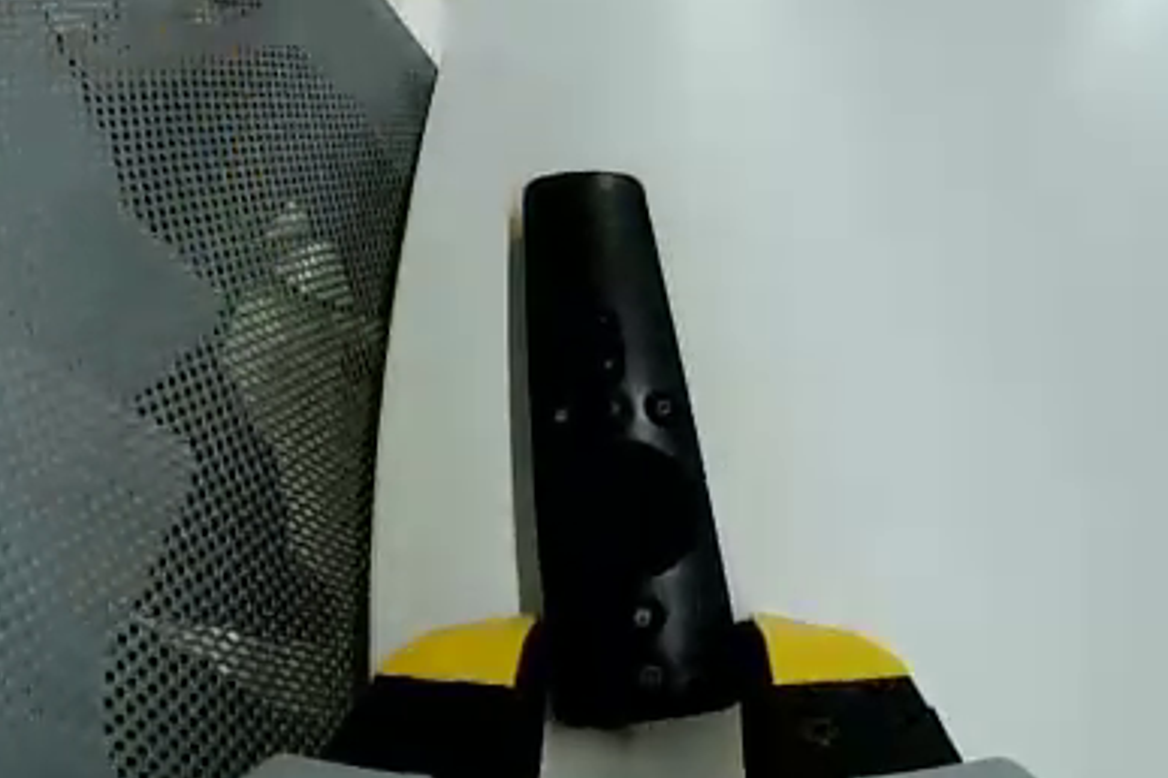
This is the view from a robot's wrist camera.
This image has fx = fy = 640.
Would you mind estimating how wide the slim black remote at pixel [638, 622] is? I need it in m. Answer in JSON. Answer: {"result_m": 0.036}
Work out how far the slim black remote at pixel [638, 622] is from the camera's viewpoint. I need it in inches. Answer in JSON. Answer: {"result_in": 4.4}
